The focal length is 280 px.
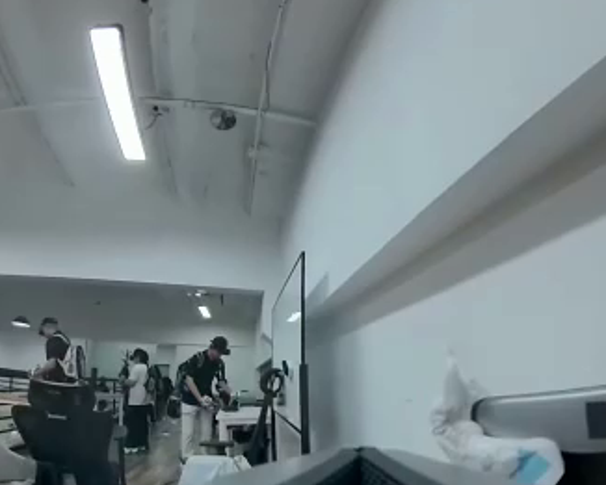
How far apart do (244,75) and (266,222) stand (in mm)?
1807

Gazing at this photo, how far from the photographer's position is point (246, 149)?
9.067ft

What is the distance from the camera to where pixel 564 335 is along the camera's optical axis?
1.259ft

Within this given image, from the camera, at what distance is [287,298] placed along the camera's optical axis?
173.9 centimetres

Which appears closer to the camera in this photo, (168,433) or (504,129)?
(504,129)

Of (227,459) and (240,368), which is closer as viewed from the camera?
(227,459)

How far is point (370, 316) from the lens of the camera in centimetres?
122.8

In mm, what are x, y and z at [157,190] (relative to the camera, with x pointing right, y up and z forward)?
(-1777, 682, 3434)

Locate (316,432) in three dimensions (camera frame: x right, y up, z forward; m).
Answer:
(0.061, -1.389, 1.767)

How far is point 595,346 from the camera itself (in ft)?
1.031

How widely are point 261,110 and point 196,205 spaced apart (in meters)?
1.741

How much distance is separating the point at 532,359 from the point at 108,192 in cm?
418.0

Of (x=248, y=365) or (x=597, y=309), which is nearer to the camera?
(x=597, y=309)

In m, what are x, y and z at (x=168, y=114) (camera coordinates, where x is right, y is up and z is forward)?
(-1.150, 1.117, 2.361)

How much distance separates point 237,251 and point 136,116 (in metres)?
1.811

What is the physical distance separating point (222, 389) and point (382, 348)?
272.5 cm

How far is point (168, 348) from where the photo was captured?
15.210ft

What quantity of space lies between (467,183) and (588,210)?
263 mm

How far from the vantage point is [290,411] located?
4.338 feet

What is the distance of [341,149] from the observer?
1.540m

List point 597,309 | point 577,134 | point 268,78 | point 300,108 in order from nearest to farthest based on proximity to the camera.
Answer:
point 597,309, point 577,134, point 268,78, point 300,108

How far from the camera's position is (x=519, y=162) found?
491mm

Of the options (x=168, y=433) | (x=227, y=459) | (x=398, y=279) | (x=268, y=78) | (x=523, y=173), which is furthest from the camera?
(x=168, y=433)
